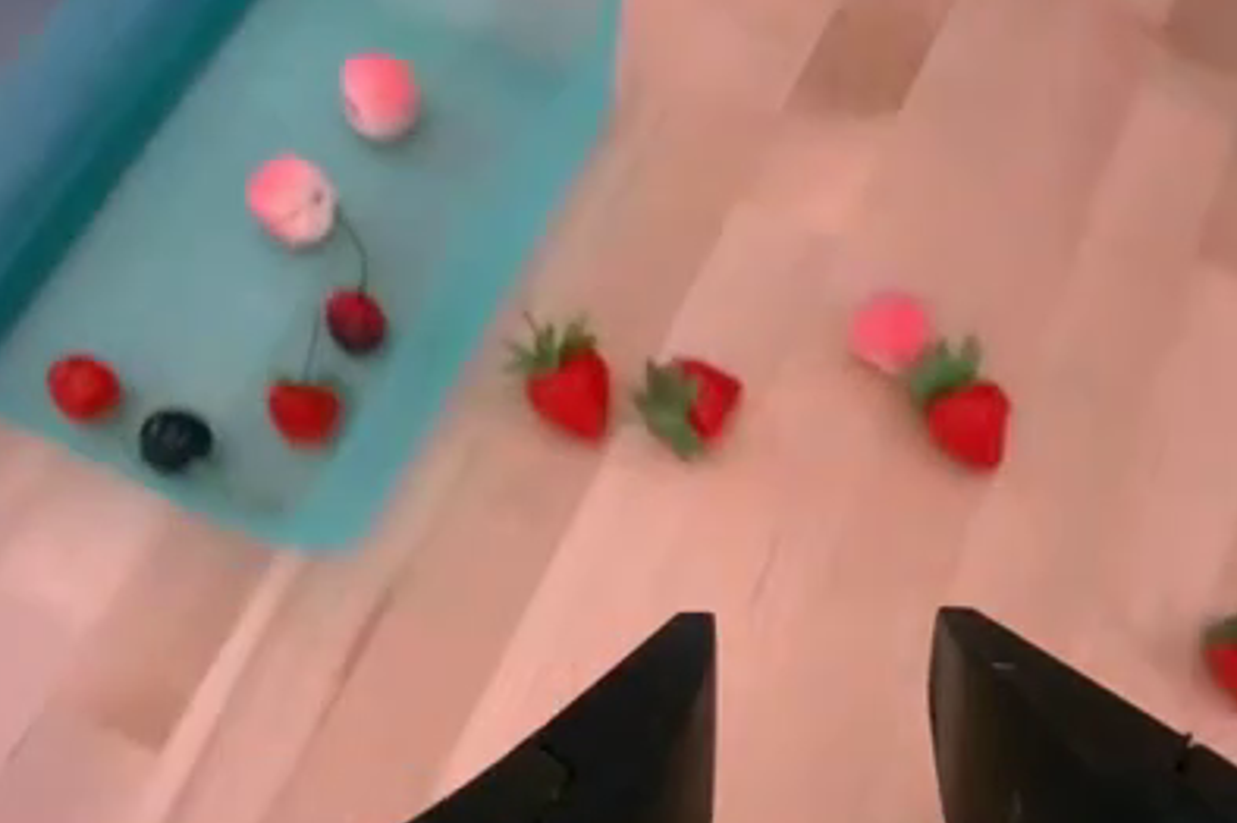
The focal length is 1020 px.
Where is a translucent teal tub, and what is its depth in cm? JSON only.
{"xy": [73, 243], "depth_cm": 40.9}
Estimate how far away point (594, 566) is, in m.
0.380
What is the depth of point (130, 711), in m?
0.357
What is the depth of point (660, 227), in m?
0.426
